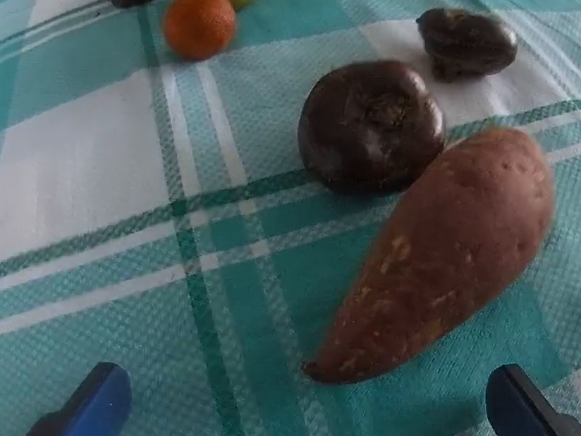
is the dark brown round fruit near <373, 127> thinner than 10cm across
Write 1 for yes and 0 for no. 1
